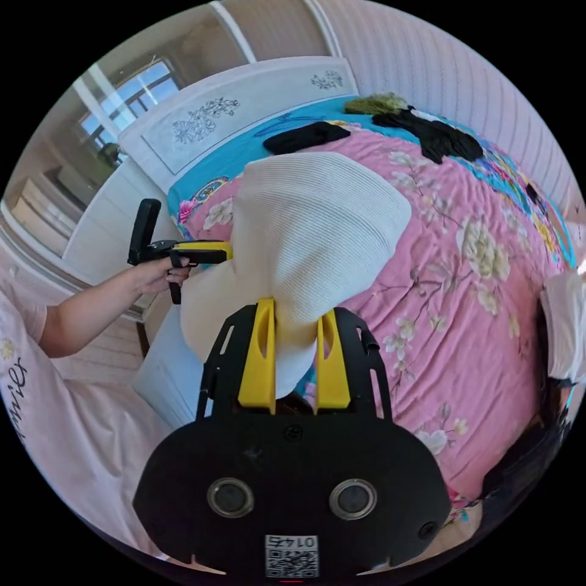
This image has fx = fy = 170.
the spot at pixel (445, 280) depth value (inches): 9.1
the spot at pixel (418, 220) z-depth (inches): 11.3
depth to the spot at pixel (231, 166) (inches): 22.6
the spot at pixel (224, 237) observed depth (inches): 15.5
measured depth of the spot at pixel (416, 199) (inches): 12.0
